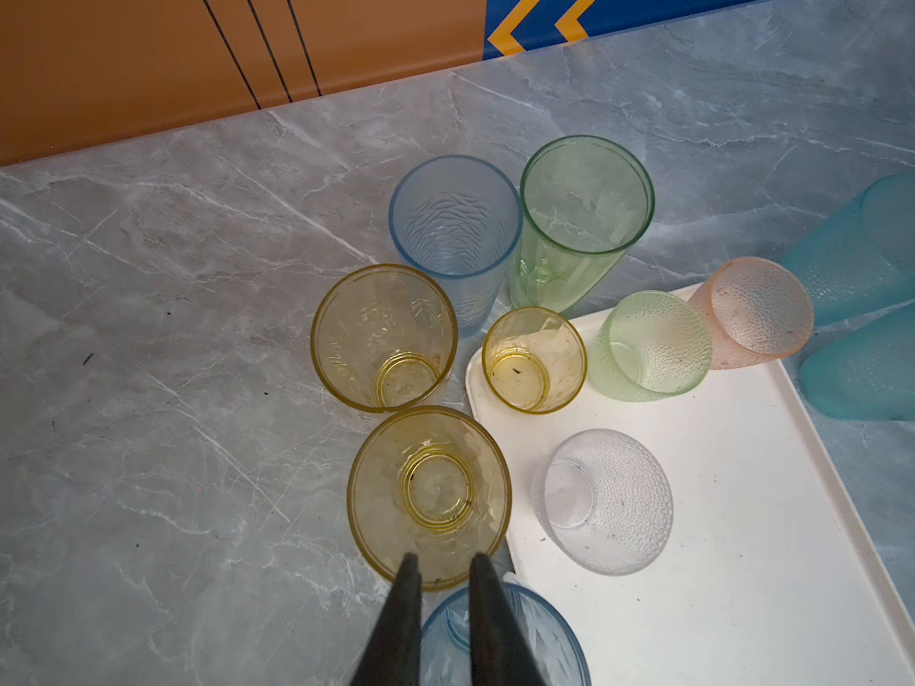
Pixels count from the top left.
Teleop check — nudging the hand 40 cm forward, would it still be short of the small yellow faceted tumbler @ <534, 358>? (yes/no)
No.
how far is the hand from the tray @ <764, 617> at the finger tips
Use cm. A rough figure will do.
Close to 35 cm.
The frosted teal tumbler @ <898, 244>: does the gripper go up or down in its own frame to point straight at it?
It's up.
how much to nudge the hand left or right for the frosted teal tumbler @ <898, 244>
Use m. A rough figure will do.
Close to 0.31 m right.
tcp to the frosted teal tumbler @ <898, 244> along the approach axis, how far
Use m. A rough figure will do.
I'd say 0.20 m.
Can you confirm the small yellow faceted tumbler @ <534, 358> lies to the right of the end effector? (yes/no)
Yes.
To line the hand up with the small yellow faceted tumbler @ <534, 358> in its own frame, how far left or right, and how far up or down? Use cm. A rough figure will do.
Shift 8 cm right and 8 cm down.
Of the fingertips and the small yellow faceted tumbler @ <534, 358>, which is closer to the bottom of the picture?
The fingertips are nearer the bottom of the picture than the small yellow faceted tumbler @ <534, 358>.
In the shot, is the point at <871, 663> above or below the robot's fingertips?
The point at <871, 663> appears below the robot's fingertips in the shot.
